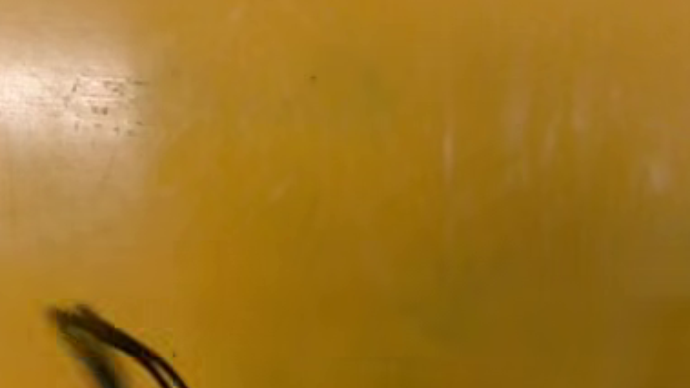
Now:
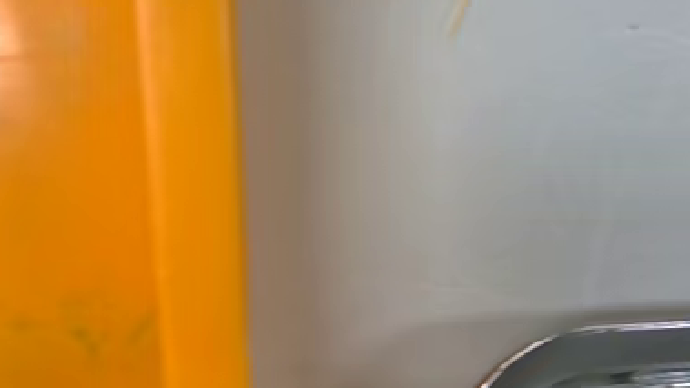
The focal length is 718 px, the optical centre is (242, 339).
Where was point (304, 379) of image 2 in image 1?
out of view
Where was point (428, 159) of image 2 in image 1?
out of view
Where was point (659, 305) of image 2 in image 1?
out of view
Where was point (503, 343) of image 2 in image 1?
out of view
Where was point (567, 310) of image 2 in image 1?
out of view
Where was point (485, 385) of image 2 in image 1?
out of view
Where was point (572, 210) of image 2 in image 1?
out of view
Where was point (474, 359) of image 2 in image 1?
out of view
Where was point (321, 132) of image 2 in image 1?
out of view
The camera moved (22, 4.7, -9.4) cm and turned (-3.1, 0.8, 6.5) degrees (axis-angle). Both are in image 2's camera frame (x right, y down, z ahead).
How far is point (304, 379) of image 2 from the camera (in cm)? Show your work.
Same point in image 1: out of view, so can't triangulate
Estimated depth ≈ 20.7 cm
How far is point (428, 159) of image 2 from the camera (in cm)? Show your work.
Same point in image 1: out of view, so can't triangulate
Estimated depth ≈ 19.0 cm
